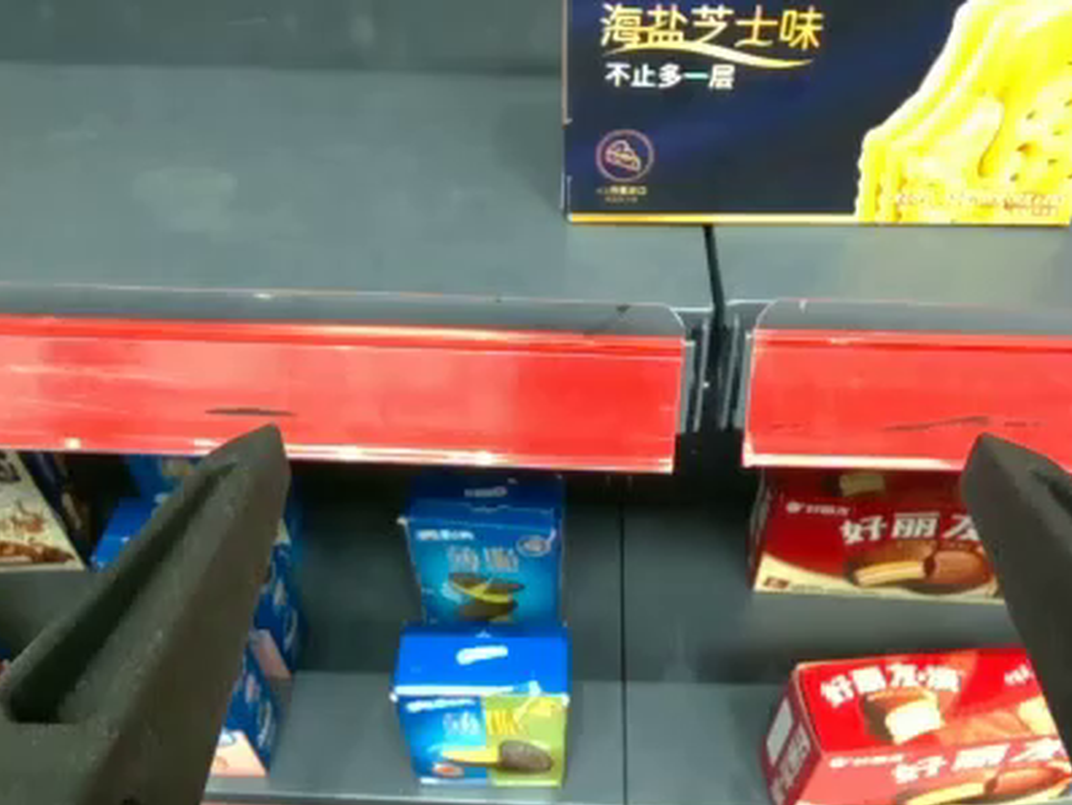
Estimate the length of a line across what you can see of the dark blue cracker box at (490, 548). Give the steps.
Real size ≈ 8.8 cm
Opposite edges: (409, 548), (563, 548)
Size in pixels = 563 - 409 = 154 px
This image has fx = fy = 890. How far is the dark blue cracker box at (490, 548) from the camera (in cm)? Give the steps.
Distance from the camera = focal length × real size / size in pixels = 890 × 8.8 / 154 = 50.9 cm
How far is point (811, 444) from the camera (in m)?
0.243
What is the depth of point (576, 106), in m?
0.225
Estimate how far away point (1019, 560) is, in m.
0.108
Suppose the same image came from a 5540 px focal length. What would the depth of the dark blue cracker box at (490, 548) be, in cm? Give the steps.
Distance from the camera = focal length × real size / size in pixels = 5540 × 8.8 / 154 = 316.6 cm
